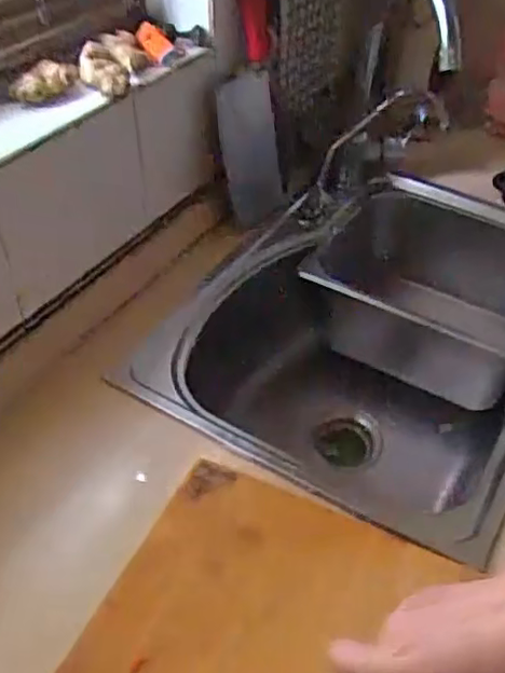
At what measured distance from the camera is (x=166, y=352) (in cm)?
76.4

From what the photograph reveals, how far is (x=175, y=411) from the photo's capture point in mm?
699

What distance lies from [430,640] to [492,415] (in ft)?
1.937

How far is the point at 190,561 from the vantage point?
55.4 cm

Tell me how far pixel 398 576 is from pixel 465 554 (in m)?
0.066

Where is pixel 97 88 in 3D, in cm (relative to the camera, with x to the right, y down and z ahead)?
(-15.6, -25.1, 69.3)

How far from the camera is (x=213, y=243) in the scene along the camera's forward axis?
0.866 metres

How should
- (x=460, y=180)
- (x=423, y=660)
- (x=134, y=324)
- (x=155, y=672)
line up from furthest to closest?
(x=460, y=180), (x=134, y=324), (x=155, y=672), (x=423, y=660)

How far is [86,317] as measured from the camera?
2.416 feet

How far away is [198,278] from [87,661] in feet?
1.543

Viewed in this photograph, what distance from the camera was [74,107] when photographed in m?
0.682

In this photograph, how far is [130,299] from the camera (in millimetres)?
776

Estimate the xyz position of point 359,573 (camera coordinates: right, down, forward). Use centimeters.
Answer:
(9.2, 20.2, 56.1)

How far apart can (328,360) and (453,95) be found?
489mm

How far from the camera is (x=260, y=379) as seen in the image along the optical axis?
0.952 m

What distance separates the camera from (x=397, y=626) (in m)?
0.381

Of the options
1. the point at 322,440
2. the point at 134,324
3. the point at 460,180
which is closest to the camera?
the point at 134,324

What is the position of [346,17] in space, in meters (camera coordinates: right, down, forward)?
(0.142, -0.475, 1.002)

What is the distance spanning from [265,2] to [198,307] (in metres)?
0.406

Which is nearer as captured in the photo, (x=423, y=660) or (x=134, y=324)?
(x=423, y=660)

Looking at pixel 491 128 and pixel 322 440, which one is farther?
pixel 491 128

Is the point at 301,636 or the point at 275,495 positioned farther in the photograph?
the point at 275,495

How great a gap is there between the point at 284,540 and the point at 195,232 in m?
0.428
